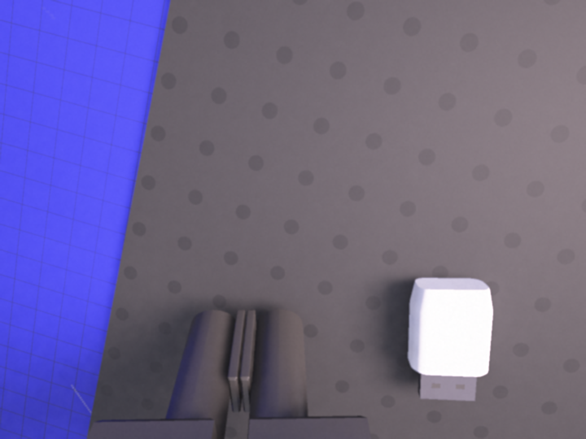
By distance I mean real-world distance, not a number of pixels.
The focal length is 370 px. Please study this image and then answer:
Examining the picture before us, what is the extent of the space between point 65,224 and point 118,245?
0.017 meters

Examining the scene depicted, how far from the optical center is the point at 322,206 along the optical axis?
0.321 ft

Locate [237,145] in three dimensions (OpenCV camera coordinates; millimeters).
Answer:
(-15, -20, 97)

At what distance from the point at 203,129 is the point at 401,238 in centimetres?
6.0

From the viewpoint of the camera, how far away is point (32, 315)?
117mm

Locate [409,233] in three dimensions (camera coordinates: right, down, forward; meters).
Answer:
(0.031, 0.004, 0.097)

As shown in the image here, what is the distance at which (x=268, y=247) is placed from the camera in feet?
0.334

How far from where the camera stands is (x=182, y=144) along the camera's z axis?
0.099m

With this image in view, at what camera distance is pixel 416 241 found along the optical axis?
0.097 m

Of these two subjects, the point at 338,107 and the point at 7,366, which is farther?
the point at 7,366

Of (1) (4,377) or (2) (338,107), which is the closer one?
(2) (338,107)

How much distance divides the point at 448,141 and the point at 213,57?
0.063m

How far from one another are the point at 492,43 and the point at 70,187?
11.8 cm

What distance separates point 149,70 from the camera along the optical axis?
0.320ft

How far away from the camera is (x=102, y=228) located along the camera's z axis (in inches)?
4.26

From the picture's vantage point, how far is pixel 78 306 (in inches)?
4.50

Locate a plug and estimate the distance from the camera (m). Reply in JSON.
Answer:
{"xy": [449, 336], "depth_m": 0.091}
